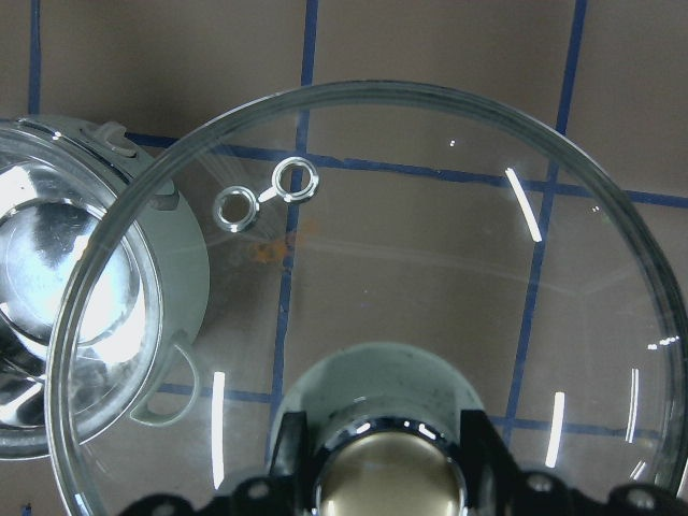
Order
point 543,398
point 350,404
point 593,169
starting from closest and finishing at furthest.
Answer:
point 350,404, point 593,169, point 543,398

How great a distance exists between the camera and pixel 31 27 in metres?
0.440

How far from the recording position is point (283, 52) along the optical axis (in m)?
0.447

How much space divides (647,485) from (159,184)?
0.578 feet

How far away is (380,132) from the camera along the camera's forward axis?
1.509 ft

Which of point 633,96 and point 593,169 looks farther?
point 633,96

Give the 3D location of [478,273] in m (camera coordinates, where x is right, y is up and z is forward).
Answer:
(0.128, -0.015, 0.483)

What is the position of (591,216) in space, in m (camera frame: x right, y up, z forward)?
(0.226, 0.038, 0.461)

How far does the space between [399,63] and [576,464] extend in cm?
38.1

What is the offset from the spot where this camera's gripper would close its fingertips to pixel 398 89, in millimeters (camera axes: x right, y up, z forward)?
(7, 119, 22)

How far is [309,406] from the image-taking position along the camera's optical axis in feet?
0.495

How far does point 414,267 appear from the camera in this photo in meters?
0.481

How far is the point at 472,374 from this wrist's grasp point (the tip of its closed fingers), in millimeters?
364

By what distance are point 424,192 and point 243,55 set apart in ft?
0.673

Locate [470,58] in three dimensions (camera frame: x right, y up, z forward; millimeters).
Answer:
(111, 179, 449)

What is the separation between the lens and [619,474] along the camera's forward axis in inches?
15.96

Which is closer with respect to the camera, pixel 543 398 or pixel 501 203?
pixel 501 203

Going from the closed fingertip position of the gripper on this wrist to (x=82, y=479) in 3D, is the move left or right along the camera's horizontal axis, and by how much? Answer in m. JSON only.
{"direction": "left", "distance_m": 0.114}

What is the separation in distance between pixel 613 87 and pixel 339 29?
10.02 inches

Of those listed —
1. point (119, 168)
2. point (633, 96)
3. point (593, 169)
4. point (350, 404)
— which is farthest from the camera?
point (633, 96)

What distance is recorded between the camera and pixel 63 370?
0.189 meters

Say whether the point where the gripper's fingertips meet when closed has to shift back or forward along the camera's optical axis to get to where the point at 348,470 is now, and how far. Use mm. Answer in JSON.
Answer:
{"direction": "back", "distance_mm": 29}

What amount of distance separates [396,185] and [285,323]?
0.559 feet

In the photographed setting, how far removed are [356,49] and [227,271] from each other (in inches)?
9.00

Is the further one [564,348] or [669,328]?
[564,348]

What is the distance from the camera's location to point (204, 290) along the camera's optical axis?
421 millimetres

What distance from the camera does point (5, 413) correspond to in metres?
0.388
